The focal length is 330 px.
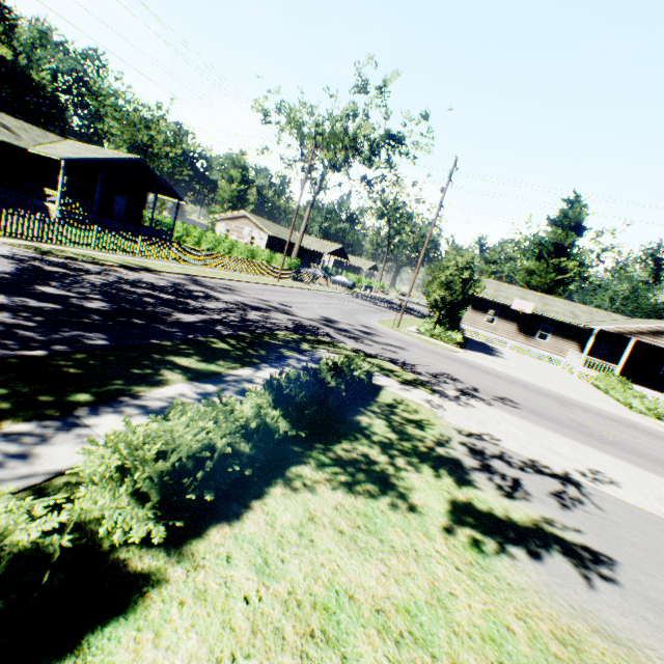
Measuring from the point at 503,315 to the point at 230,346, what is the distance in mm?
32267

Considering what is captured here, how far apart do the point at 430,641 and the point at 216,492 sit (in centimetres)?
264

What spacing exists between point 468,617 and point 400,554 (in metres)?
0.87

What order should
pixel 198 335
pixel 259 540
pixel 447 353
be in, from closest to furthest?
pixel 259 540, pixel 198 335, pixel 447 353

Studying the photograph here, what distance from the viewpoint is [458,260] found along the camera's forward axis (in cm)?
2286

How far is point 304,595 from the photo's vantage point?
3.24 meters

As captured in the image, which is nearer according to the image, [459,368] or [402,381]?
[402,381]

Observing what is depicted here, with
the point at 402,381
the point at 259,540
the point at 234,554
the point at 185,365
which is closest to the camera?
the point at 234,554

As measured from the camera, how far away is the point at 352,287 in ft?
173

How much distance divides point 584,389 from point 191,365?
26.5 metres

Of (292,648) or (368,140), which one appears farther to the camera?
(368,140)

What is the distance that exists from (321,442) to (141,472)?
3.31 meters

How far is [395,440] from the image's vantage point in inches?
276

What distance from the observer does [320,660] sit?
2750mm

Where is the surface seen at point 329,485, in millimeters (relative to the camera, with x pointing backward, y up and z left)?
(-4953, -2283, 39)

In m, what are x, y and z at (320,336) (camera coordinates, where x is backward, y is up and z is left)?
(-14.22, -0.20, 0.51)

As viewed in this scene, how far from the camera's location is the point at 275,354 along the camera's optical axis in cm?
981

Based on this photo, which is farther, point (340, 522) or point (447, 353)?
point (447, 353)

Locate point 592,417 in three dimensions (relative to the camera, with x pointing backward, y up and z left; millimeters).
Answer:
(-15109, -3895, -11875)

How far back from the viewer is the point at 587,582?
181 inches

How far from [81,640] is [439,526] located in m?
4.17

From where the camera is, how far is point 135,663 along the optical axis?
2387 mm

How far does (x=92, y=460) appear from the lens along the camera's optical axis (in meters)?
3.34
